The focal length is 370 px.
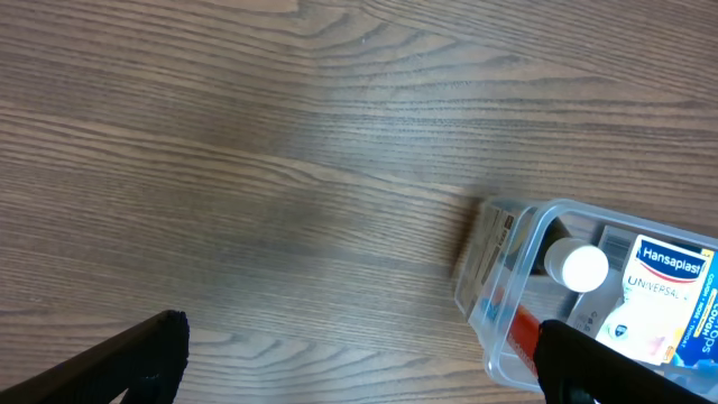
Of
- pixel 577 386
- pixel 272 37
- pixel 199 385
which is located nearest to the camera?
pixel 577 386

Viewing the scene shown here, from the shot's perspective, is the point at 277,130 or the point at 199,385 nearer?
the point at 277,130

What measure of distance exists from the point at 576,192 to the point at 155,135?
0.366 meters

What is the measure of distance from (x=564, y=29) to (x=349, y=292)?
29.2 cm

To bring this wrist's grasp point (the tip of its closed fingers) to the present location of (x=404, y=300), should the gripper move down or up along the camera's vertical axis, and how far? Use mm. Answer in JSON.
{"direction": "down", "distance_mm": 55}

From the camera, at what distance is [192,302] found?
31.1cm

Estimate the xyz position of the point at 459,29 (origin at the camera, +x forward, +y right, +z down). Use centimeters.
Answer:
(29.7, 8.0, -14.2)

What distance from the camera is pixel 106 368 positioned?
66 millimetres

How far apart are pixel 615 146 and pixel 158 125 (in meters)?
0.394

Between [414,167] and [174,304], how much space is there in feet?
0.776

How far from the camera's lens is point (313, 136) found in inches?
11.75

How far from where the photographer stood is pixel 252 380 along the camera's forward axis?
331 mm

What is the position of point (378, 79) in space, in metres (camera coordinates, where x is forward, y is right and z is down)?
(0.296, 0.014, -0.101)

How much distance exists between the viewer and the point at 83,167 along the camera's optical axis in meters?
0.283

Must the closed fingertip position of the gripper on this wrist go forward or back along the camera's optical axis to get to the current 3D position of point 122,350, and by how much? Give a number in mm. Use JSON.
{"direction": "back", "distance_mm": 25}

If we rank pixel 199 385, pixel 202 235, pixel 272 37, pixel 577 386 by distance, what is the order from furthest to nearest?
pixel 199 385 → pixel 202 235 → pixel 272 37 → pixel 577 386

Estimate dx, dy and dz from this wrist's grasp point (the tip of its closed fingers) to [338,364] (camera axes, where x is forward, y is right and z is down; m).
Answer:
(0.242, -0.020, 0.116)

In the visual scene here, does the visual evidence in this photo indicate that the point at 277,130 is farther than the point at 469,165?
No

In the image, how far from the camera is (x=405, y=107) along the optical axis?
0.303 metres

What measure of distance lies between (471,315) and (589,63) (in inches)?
9.43

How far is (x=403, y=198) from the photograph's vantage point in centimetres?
31.6

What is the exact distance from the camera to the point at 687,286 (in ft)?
1.023

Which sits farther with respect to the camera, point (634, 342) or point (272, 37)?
point (634, 342)

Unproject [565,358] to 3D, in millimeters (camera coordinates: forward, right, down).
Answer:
(82, 47, 35)

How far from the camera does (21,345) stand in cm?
30.2

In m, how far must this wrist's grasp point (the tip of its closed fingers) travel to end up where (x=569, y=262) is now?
0.173

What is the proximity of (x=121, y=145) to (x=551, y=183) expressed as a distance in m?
0.364
